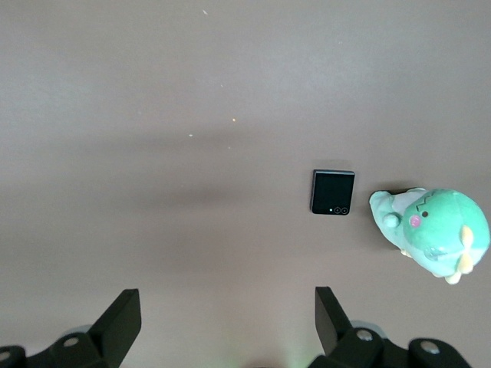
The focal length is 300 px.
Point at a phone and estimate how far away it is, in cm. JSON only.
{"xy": [331, 184], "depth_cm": 54.8}
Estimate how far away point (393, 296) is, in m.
0.615
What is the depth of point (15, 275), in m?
0.639
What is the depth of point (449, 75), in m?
0.488
